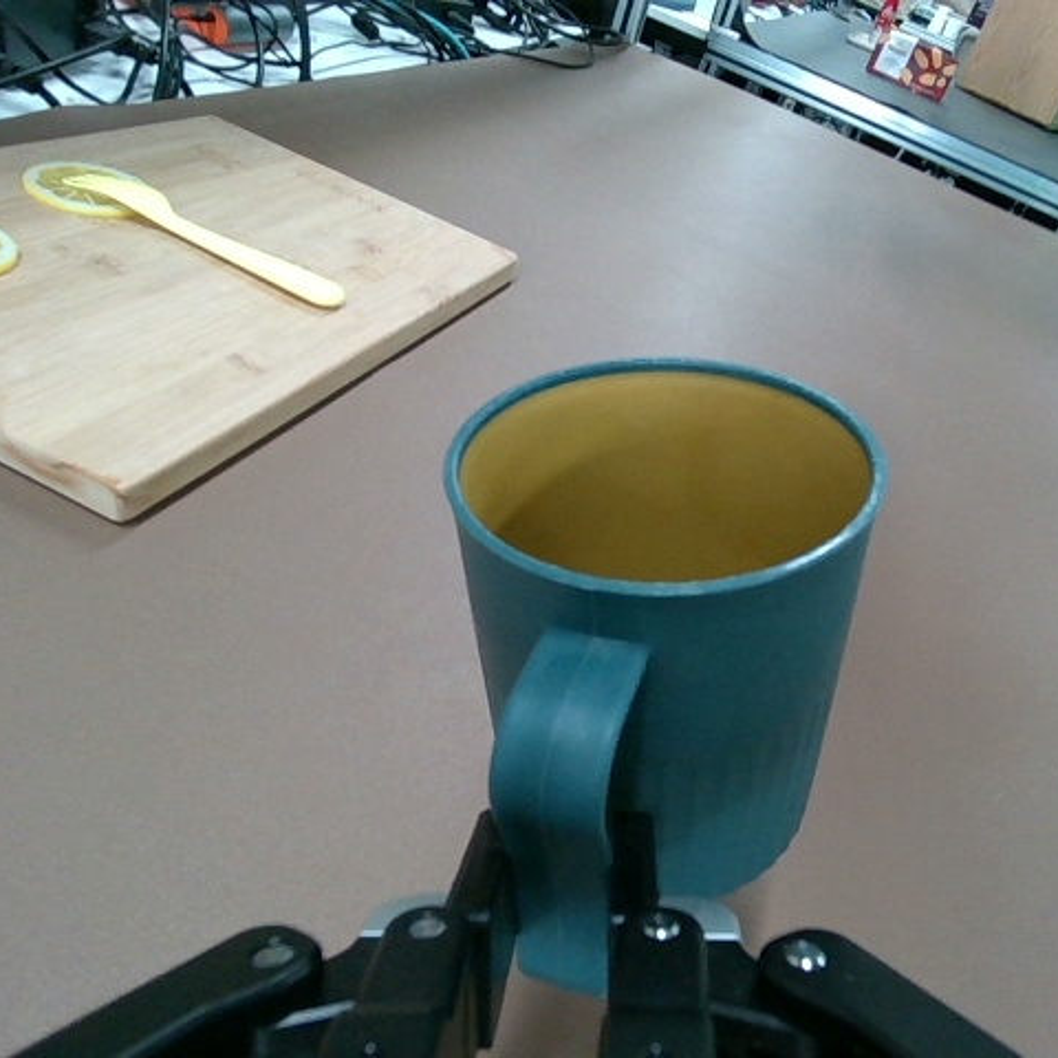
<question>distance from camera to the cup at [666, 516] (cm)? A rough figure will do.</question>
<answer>20</answer>
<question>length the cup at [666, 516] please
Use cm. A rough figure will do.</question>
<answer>11</answer>
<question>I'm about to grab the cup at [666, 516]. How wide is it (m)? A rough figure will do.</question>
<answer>0.07</answer>
